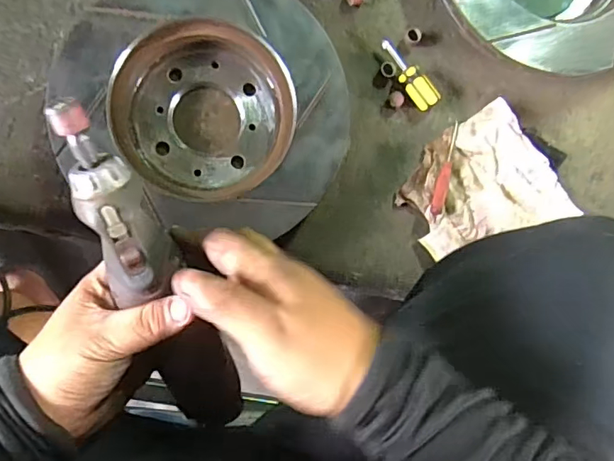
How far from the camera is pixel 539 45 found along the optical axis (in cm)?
48.2

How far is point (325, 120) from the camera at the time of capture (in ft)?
1.488

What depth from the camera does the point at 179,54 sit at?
0.476 m

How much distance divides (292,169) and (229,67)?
0.123m

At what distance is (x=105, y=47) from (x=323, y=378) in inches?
13.94

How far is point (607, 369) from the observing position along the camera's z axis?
305 millimetres

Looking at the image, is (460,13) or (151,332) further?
(460,13)

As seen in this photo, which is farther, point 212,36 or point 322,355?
point 212,36

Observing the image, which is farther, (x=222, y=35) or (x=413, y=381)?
(x=222, y=35)

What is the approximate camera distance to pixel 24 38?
0.467m

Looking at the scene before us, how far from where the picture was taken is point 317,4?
50.2 centimetres

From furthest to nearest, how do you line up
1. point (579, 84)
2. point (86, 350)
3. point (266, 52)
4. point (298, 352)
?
point (579, 84), point (266, 52), point (86, 350), point (298, 352)

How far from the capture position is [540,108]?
0.531 meters

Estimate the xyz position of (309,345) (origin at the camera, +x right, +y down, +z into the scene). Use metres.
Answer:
(0.001, 0.052, 0.229)

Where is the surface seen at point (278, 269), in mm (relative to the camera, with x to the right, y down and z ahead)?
(-14, 20, 254)

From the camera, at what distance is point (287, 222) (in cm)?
44.6

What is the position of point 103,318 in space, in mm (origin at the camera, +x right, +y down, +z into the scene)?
(-105, 45, 262)

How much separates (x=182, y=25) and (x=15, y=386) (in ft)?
1.068

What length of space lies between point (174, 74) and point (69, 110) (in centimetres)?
26.7

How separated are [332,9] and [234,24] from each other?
112mm

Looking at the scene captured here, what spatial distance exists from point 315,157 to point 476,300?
188 millimetres

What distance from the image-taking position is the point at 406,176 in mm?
503

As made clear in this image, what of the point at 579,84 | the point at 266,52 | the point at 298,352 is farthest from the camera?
the point at 579,84
